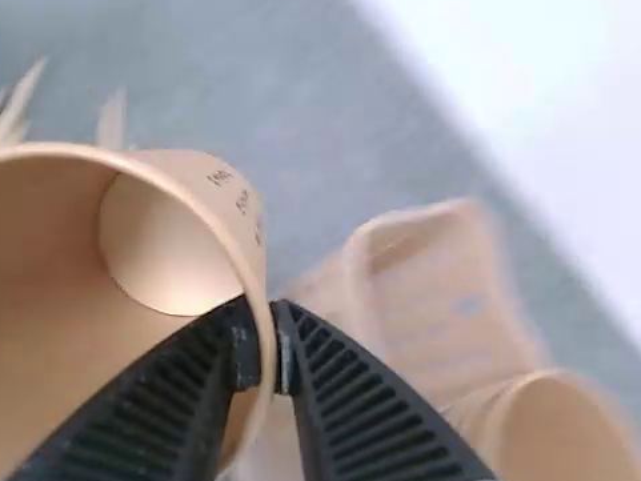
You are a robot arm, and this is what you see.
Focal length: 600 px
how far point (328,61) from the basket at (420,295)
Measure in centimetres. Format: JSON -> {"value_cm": 24}
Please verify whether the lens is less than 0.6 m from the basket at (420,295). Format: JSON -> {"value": true}
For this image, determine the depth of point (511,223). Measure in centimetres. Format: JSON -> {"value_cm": 51}
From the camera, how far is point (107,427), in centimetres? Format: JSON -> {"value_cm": 9}
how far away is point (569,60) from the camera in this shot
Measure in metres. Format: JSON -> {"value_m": 0.43}
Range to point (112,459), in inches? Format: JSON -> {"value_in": 3}
